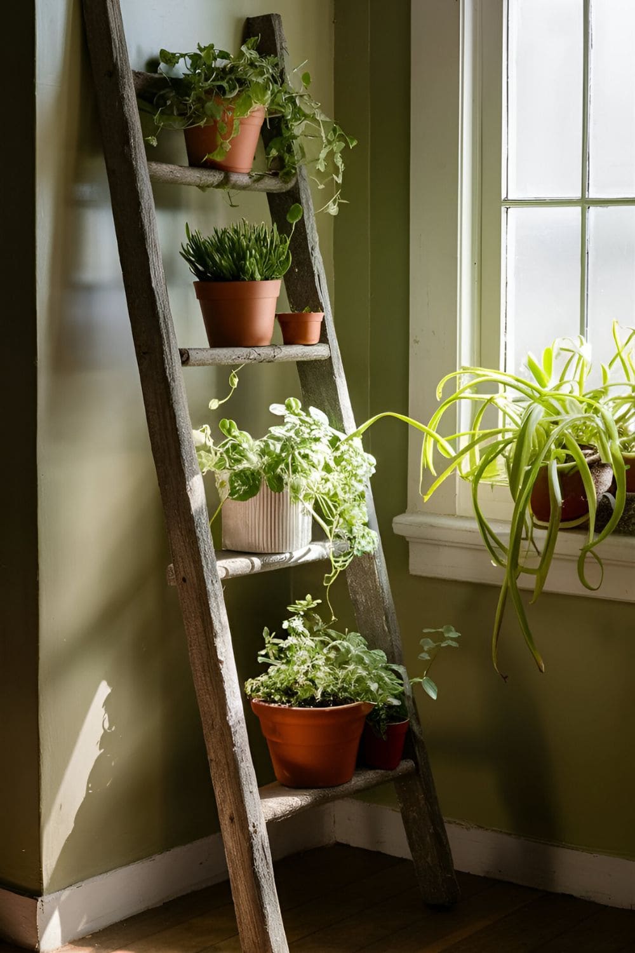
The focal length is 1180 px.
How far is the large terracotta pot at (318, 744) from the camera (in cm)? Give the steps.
Edges: (251, 707), (371, 707)
Physical size ≈ 23.8 cm
Size in pixels = 371 − 251 = 120 px
Distance from the camera = focal length × physical size ÷ size in pixels = 1180 × 23.8 ÷ 120 = 234.0 cm
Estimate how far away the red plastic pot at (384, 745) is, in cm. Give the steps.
Edges: (389, 723), (389, 771)
Physical size ≈ 10.0 cm
Size in pixels = 771 − 723 = 48 px
Distance from the camera = focal length × physical size ÷ size in pixels = 1180 × 10.0 ÷ 48 = 245.8 cm
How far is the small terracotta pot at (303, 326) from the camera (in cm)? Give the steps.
Edges: (276, 318), (323, 318)
Physical size ≈ 9.9 cm
Size in pixels = 323 − 276 = 47 px
Distance from the camera = focal length × physical size ÷ size in pixels = 1180 × 9.9 ÷ 47 = 248.6 cm
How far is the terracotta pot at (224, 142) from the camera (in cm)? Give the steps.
Edges: (184, 136), (260, 136)
Physical size ≈ 15.3 cm
Size in pixels = 260 − 184 = 76 px
Distance from the camera = focal length × physical size ÷ size in pixels = 1180 × 15.3 ÷ 76 = 237.6 cm
